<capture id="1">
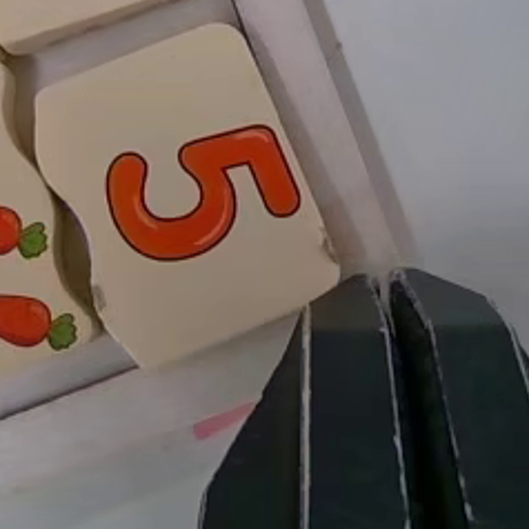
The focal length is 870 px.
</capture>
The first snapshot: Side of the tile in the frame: left.
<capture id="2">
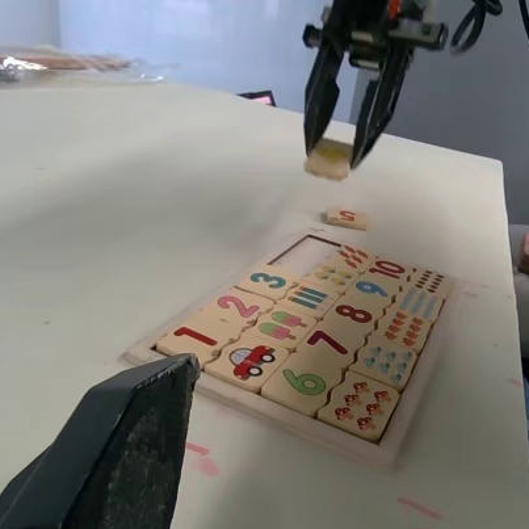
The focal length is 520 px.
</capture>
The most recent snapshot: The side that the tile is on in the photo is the right.
